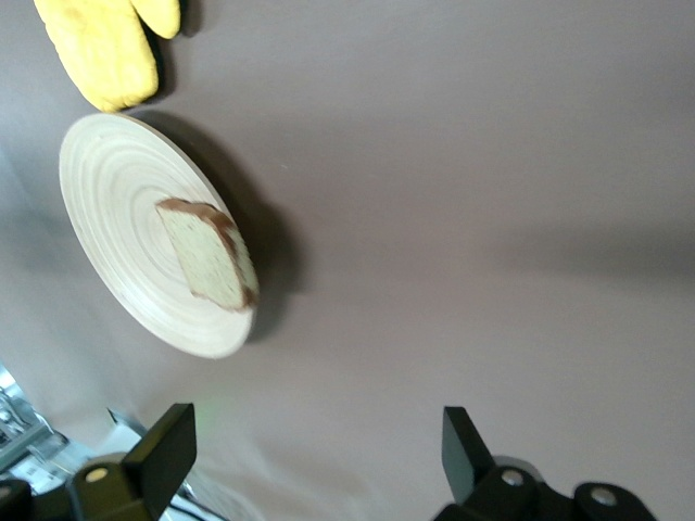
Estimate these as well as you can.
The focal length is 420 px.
Query: Would it be wrong to say the plate @ <122, 167> is in the right half of the picture?
Result: yes
Query: Taking x to grow rightward, would the offset dx = x_centre - x_object for the plate @ <122, 167> be negative or positive?
Result: positive
